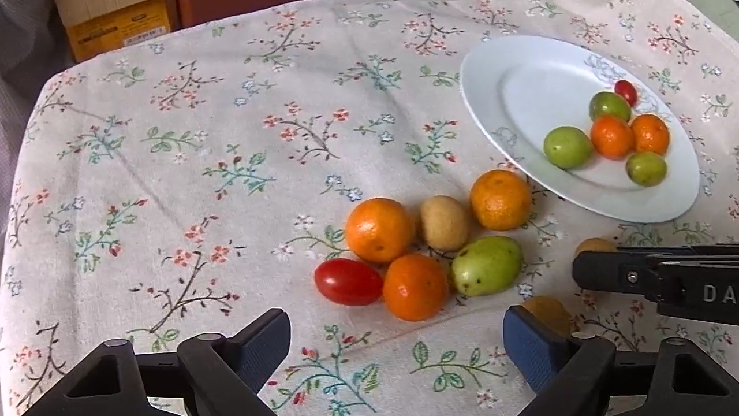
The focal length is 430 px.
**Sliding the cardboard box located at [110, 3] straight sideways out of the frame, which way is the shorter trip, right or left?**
left

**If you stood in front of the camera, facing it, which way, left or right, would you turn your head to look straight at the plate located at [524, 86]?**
left

